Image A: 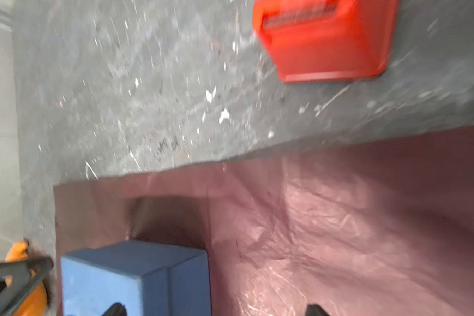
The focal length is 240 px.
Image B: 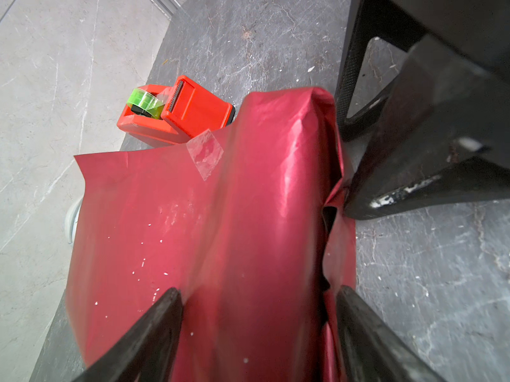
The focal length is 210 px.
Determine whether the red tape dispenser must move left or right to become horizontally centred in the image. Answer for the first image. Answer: Left
